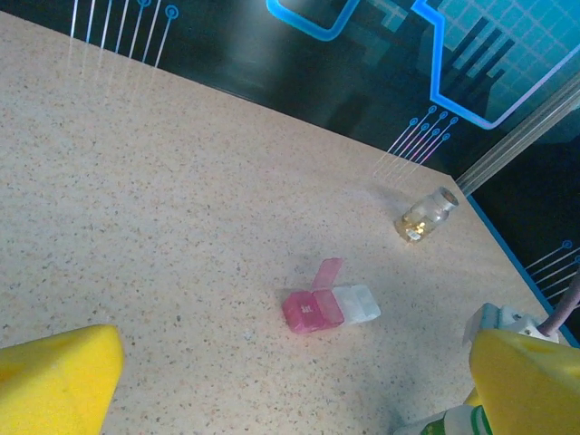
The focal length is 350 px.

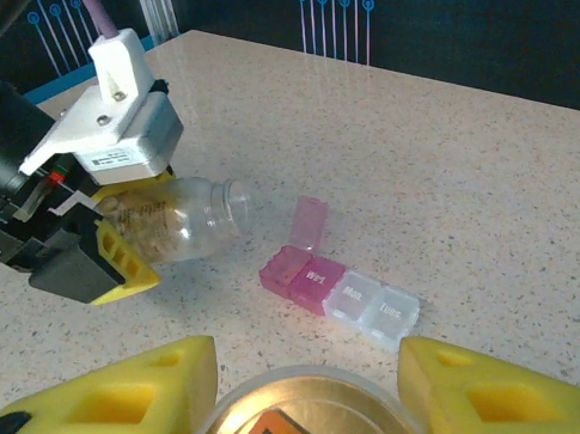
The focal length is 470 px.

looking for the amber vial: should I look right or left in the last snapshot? Left
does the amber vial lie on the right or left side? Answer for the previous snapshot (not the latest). Right
